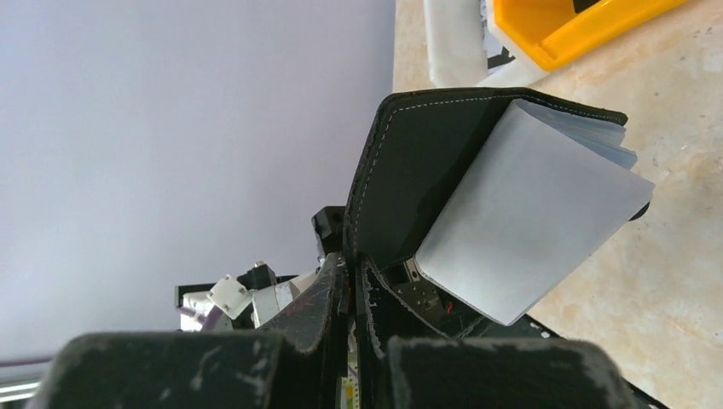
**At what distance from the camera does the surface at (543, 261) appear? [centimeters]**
Roughly 16.4 cm.

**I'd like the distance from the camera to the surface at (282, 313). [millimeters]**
I'd say 85 mm.

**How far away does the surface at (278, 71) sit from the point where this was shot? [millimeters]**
It's about 713 mm away.

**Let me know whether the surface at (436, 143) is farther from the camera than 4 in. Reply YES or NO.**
YES.

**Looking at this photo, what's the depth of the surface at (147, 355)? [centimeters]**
Somewhere near 3.2 cm.

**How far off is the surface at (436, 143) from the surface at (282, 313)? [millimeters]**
I get 87 mm.

